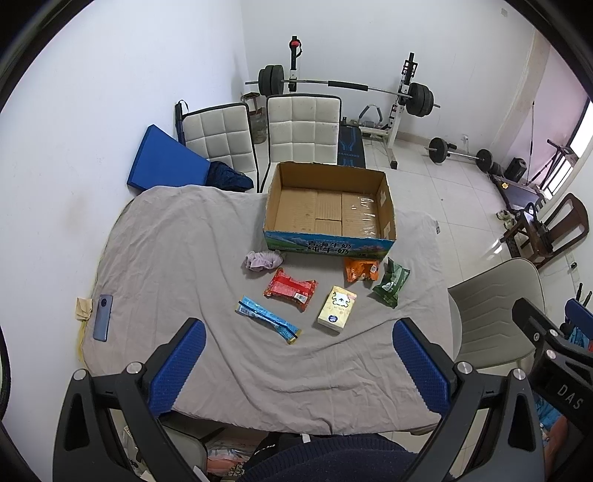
the surface at <171, 200> observed depth:
65 cm
the surface at <158, 106>-the surface at <363, 149> closer to camera:
The surface at <158, 106>
deeper object, the surface at <448, 169> vs the surface at <295, 190>:
The surface at <448, 169>
